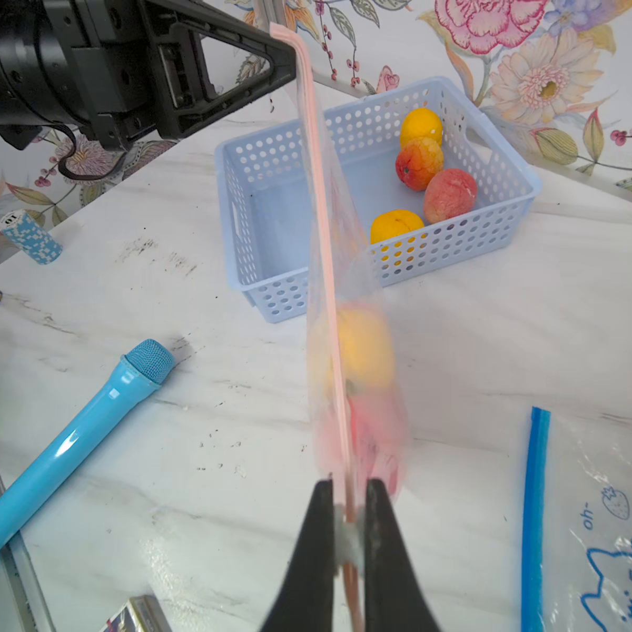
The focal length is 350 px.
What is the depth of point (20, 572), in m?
0.321
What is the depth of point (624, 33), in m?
0.400
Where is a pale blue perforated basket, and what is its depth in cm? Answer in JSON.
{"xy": [260, 163], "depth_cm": 52.1}
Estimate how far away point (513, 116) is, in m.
0.536
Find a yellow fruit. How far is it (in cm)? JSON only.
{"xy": [422, 124], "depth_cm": 48.4}
